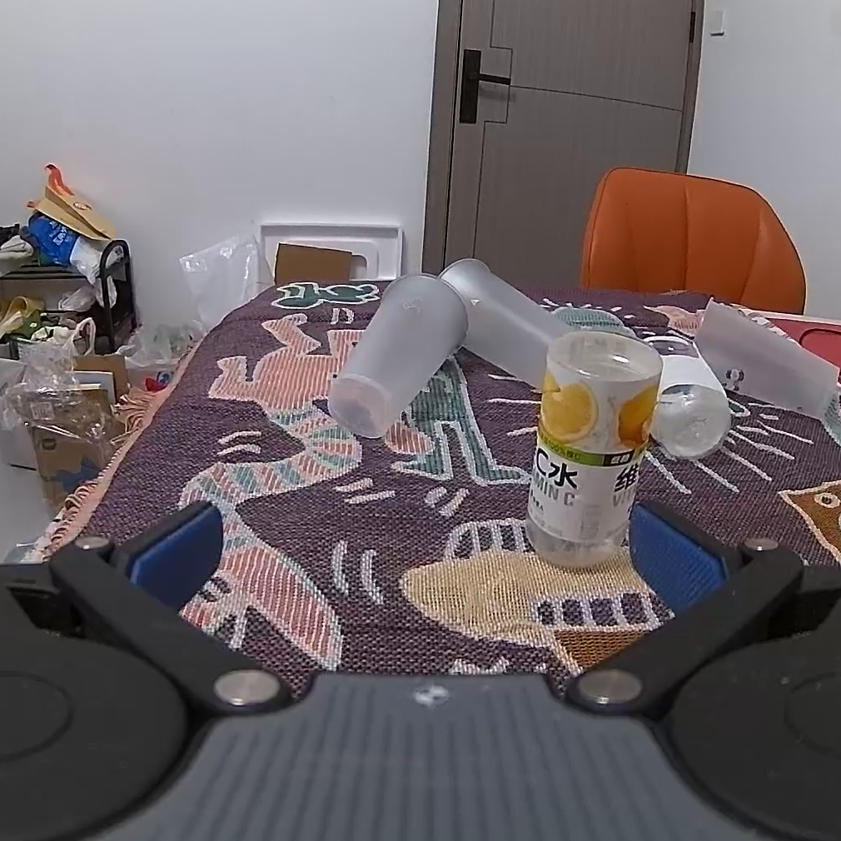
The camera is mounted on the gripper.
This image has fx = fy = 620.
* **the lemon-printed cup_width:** 5.4 cm.
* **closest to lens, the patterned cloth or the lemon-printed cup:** The lemon-printed cup.
